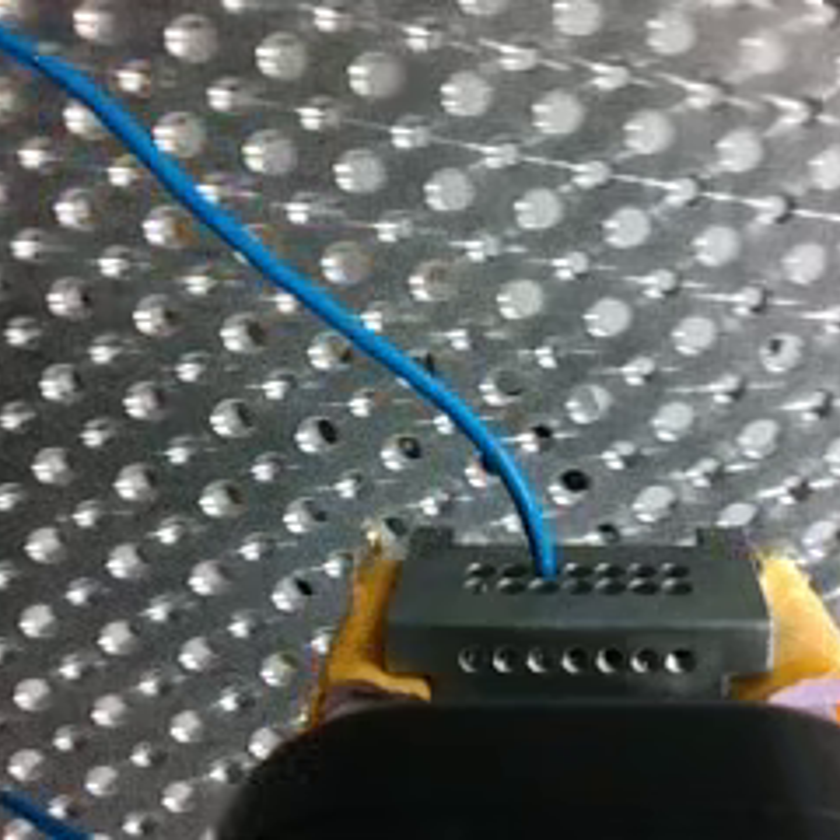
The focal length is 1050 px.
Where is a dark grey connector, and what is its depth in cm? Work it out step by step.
Pixel: (579, 617)
Opposite edges: (383, 612), (768, 612)
Size in pixels = 768 - 383 = 385 px
Actual size: about 4.1 cm
Depth = focal length * actual size / size in pixels = 1050 * 4.1 / 385 = 11.2 cm
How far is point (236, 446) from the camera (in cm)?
24.6
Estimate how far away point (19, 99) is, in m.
0.230
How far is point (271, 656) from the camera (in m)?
0.258
